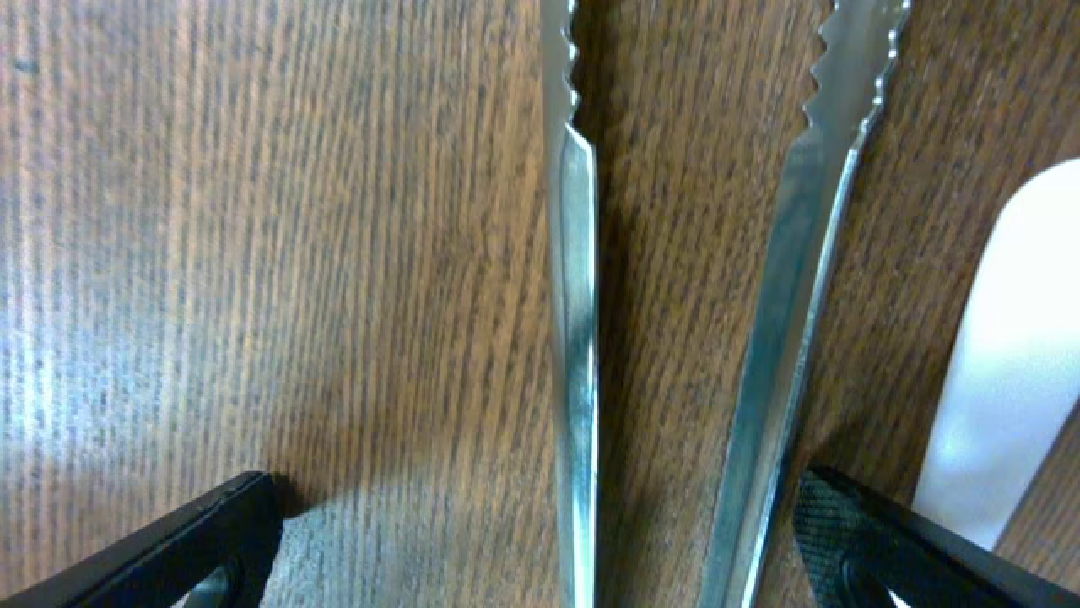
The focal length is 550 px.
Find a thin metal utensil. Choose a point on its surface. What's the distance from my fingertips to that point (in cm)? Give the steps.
Where the fingertips would meet: at (535, 499), depth: about 9.5 cm
Thin metal utensil: at (856, 65), depth: about 7.6 cm
Forward = object depth - fingertip depth = 7.6 - 9.5 = -1.9 cm
Right of the fingertips: about 4.5 cm
Down from the fingertips: about -6.7 cm
Distance = sqrt(forward^2 + right^2 + down^2) = sqrt((-1.9)^2 + 4.5^2 + (-6.7)^2) = 8.3 cm
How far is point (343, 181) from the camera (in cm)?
8.1
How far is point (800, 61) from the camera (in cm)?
7.6
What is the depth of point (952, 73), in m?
0.076
